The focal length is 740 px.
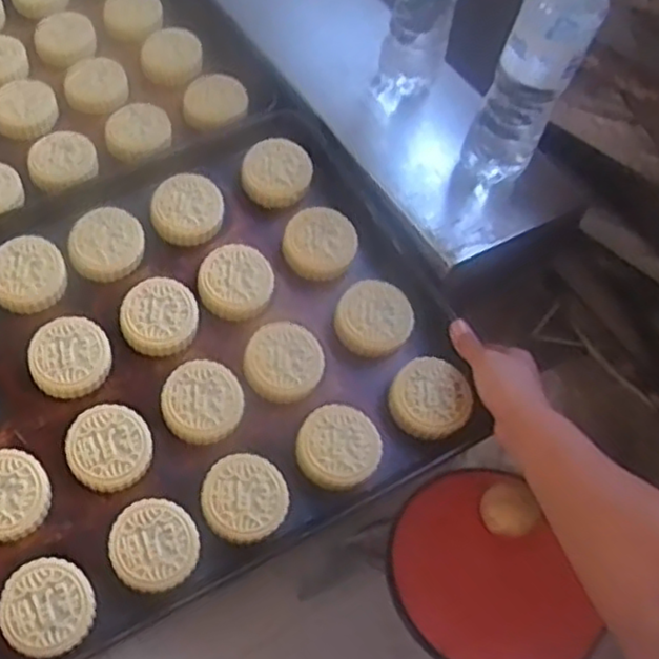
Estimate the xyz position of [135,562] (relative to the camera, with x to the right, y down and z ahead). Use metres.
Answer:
(-0.154, 0.185, 0.562)

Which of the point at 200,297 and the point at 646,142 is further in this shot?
the point at 646,142

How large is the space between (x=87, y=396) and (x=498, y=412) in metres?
0.35

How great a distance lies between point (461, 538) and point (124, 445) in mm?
576

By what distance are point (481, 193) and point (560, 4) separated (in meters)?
0.18

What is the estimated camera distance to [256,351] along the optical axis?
2.203 ft

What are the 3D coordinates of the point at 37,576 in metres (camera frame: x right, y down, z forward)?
(-0.226, 0.192, 0.541)

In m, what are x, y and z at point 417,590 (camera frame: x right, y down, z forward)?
(0.111, 0.344, 0.997)

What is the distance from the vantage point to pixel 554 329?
110.1 cm

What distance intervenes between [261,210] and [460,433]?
0.30 metres

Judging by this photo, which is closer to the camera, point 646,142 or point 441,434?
point 441,434

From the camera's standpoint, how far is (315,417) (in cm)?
66.1

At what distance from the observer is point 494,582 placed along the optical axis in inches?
40.00

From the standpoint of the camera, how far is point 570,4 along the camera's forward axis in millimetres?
654

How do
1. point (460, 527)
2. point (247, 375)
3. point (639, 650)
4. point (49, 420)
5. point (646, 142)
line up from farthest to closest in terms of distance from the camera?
1. point (460, 527)
2. point (646, 142)
3. point (247, 375)
4. point (49, 420)
5. point (639, 650)

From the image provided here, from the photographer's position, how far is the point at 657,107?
825mm

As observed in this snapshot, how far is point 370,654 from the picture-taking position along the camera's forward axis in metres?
1.40

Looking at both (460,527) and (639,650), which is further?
(460,527)

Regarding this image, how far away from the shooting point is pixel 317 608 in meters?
1.42

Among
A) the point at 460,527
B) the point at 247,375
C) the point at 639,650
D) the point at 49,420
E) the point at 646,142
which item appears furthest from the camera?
the point at 460,527

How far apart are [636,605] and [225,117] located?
61.7 centimetres

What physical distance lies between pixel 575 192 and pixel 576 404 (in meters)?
0.36

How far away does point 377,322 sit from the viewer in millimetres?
713
